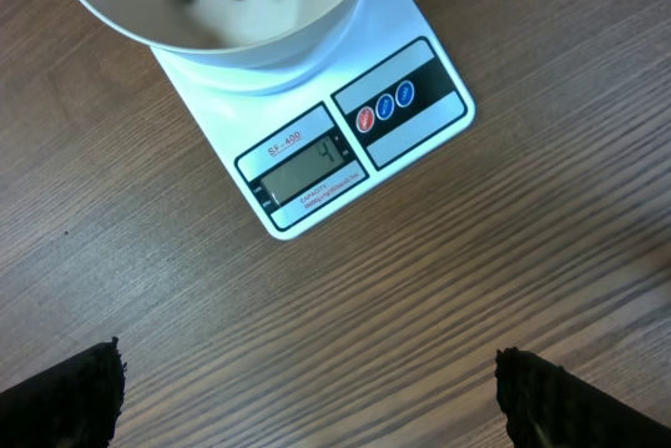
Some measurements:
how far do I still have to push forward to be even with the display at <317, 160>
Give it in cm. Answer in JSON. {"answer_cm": 17.6}
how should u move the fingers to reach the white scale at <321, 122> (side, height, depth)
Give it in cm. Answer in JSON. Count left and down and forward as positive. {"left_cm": -0.1, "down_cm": -1.8, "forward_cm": 18.3}
